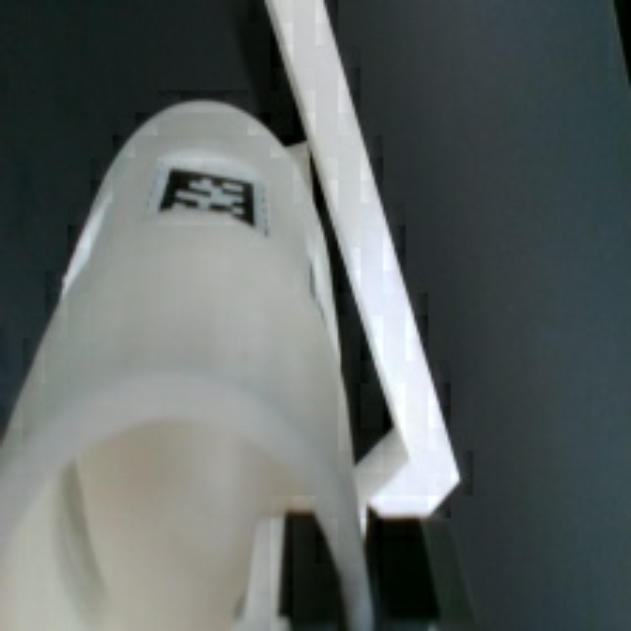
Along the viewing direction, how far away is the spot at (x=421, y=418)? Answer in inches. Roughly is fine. 9
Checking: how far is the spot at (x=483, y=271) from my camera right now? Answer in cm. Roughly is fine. 25
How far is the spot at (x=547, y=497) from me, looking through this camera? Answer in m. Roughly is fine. 0.27
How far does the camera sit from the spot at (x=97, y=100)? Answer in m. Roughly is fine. 0.22
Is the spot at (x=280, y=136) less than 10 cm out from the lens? no
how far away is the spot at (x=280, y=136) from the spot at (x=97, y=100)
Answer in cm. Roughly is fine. 9
